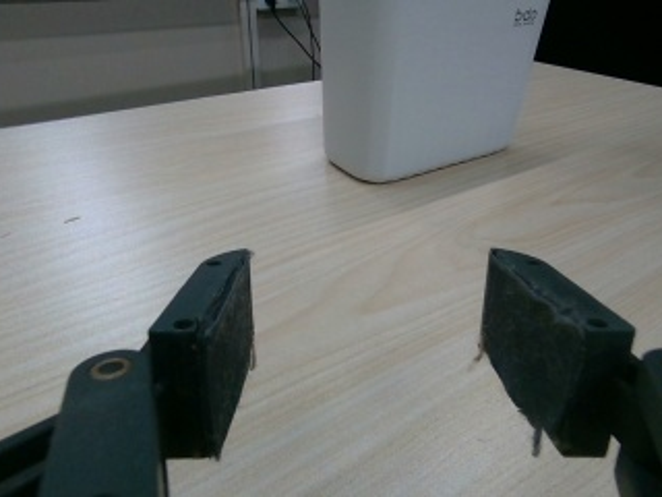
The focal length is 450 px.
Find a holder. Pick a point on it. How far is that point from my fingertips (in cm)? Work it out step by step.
Where the fingertips would meet: at (371, 278), depth ≈ 11.4 cm
Holder: at (427, 83), depth ≈ 26.5 cm
Forward = object depth − fingertip depth = 26.5 − 11.4 = 15.1 cm
Right of the fingertips ≈ 4.6 cm
Down from the fingertips ≈ -10.5 cm
Distance = √(forward² + right² + down²) = √(15.1² + 4.6² + (-10.5)²) = 19.0 cm
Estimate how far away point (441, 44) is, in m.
0.25
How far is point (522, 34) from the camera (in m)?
0.28
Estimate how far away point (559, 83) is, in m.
0.54
